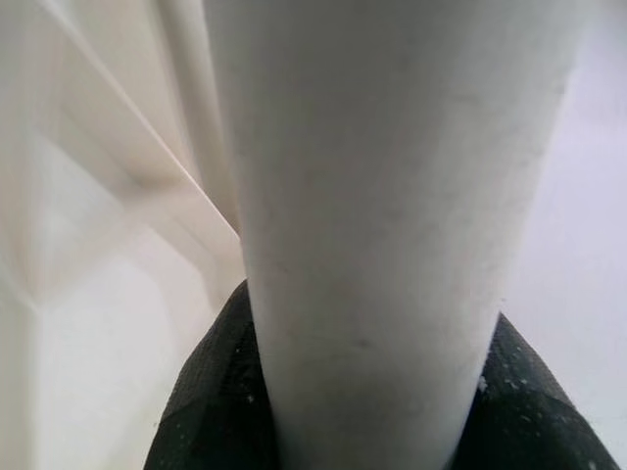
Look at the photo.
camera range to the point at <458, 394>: 0.056 m.
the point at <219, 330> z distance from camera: 0.069 m.
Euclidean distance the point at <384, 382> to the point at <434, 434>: 0.012 m.
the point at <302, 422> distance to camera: 0.058 m.
